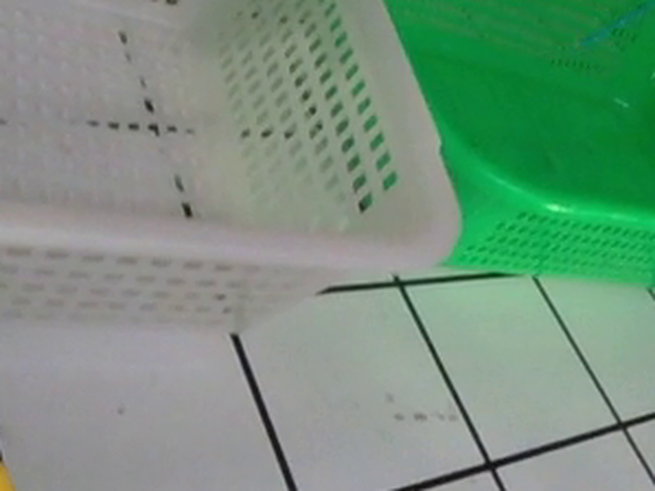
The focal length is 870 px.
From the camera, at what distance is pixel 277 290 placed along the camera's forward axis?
12.54 inches

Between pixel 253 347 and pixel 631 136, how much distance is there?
413 millimetres

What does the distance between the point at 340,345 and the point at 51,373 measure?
4.94 inches

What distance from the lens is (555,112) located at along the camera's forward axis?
0.62m

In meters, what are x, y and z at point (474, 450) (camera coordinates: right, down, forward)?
(0.067, 0.092, 0.393)

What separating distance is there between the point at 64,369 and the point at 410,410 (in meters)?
0.15

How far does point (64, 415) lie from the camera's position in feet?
1.05

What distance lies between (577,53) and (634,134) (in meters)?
0.08

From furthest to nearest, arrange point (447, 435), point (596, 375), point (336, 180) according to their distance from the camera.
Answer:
point (596, 375)
point (447, 435)
point (336, 180)

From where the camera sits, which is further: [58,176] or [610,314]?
[610,314]

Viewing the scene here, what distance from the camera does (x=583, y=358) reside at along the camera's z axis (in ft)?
1.54

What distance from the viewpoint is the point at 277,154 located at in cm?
39.6

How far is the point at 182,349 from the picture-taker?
35.7 centimetres

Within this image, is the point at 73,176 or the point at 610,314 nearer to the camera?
the point at 73,176

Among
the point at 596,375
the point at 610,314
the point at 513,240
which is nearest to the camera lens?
the point at 513,240

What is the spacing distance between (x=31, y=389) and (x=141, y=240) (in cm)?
10.7

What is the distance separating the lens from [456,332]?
435mm

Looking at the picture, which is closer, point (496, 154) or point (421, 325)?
point (421, 325)

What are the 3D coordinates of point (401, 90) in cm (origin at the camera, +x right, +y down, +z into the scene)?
(3.1, -6.4, 35.3)

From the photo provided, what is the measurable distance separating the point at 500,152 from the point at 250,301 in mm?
274

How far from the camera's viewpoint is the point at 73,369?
1.086ft

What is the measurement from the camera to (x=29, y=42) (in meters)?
0.42

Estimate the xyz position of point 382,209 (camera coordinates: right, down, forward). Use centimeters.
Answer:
(2.2, -1.4, 33.4)
